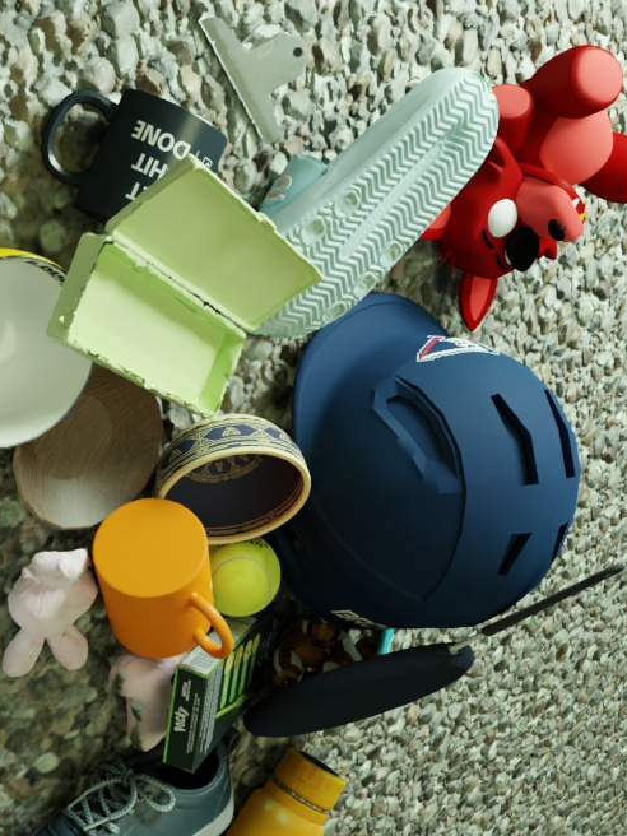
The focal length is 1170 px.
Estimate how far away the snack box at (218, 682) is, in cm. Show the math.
Edge pixels: (265, 610), (189, 773)
Real size ≈ 14.0 cm
Size in pixels = √((265 - 189)² + (773 - 610)²) = 180 px
Depth = focal length · real size / size in pixels = 1170 · 14.0 / 180 = 91.0 cm
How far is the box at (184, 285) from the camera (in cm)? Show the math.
Edge pixels: (229, 187), (93, 362)
Real size ≈ 13.9 cm
Size in pixels = √((229 - 93)² + (362 - 187)²) = 222 px
Depth = focal length · real size / size in pixels = 1170 · 13.9 / 222 = 73.3 cm
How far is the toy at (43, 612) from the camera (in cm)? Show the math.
Edge pixels: (67, 550), (68, 670)
Real size ≈ 8.3 cm
Size in pixels = √((68 - 67)² + (670 - 550)²) = 120 px
Depth = focal length · real size / size in pixels = 1170 · 8.3 / 120 = 80.9 cm
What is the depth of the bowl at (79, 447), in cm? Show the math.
Edge pixels: (153, 394), (34, 516)
Real size ≈ 11.5 cm
Size in pixels = √((153 - 34)² + (516 - 394)²) = 170 px
Depth = focal length · real size / size in pixels = 1170 · 11.5 / 170 = 79.1 cm
